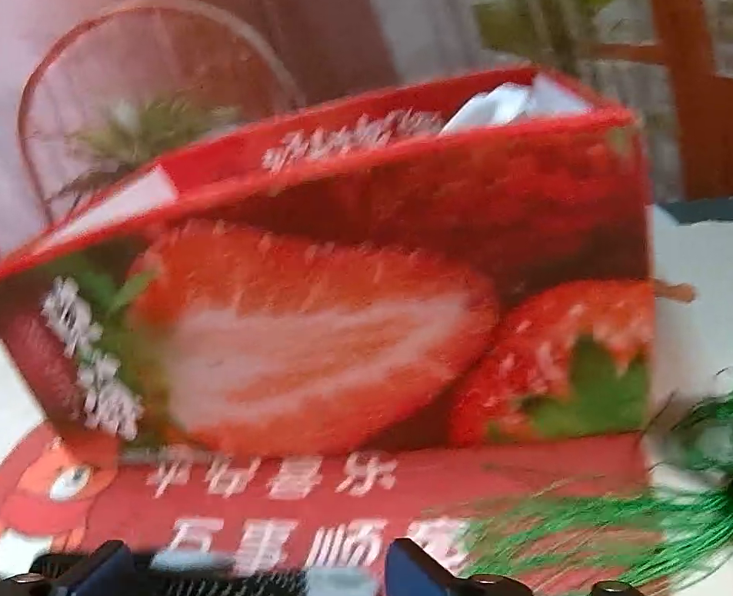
**what's the gap in depth from point x=649, y=411 to point x=35, y=14
A: 16.8 centimeters B: 36.7 centimeters**
B: 36.7 centimeters

**what's the gap in depth from point x=580, y=232 to point x=1, y=513
A: 8.7 centimeters B: 28.9 centimeters C: 15.9 centimeters**
A: 8.7 centimeters

**what's the gap in depth from point x=293, y=264 to point x=668, y=372
A: 8.7 centimeters B: 4.0 centimeters**
B: 4.0 centimeters

**Find out if point x=498, y=508 is farther than 12 centimeters from the camera
A: Yes B: No**
A: Yes

**how far between point x=649, y=411 and point x=1, y=513
A: 74.0 centimeters B: 36.0 centimeters C: 51.6 centimeters**
B: 36.0 centimeters

